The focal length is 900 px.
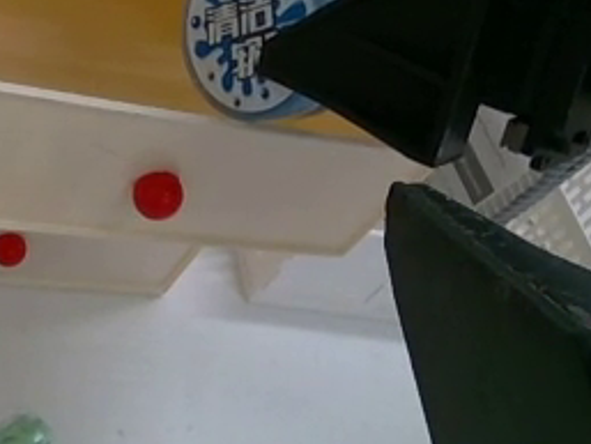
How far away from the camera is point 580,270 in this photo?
0.358 ft

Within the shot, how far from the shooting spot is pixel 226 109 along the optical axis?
323 millimetres

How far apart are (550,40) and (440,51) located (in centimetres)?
3.0

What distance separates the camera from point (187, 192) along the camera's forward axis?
347 mm

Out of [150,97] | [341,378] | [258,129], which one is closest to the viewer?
[258,129]

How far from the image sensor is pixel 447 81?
0.861 feet

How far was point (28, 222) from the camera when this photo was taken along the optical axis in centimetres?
33.3

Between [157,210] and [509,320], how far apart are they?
244 mm

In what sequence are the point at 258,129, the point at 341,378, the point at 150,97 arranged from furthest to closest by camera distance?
the point at 341,378 > the point at 150,97 > the point at 258,129

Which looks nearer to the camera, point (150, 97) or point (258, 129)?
point (258, 129)

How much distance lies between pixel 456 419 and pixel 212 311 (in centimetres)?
46.5

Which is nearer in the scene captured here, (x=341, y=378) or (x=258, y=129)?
(x=258, y=129)

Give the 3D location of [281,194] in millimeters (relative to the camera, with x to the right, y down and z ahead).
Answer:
(-6, -12, 367)

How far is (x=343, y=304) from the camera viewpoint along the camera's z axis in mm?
630

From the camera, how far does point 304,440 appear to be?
1.845 ft

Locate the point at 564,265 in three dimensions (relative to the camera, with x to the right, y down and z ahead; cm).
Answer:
(3.0, 0.5, 11.0)

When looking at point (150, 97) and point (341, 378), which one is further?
point (341, 378)

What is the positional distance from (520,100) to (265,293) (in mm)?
356

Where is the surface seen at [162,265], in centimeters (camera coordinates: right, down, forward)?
(-8.0, 2.6, 53.8)

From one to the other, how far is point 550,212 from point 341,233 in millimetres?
372

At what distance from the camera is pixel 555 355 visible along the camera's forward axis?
0.093 m

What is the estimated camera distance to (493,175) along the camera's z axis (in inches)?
24.85
